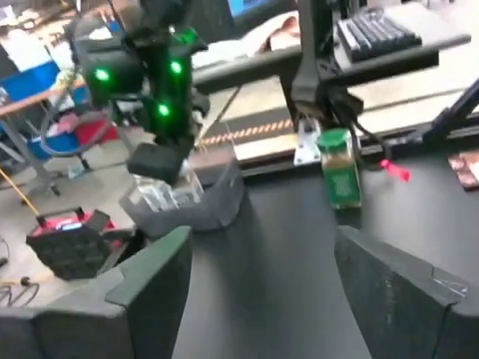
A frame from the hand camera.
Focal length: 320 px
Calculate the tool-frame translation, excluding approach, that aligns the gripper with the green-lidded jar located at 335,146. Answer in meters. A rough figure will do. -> Right 0.12 m, then down 0.04 m.
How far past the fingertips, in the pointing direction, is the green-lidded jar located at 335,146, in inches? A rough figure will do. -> 12 in.
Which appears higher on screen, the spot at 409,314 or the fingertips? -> The fingertips.
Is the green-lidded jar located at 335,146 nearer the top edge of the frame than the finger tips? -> Yes.
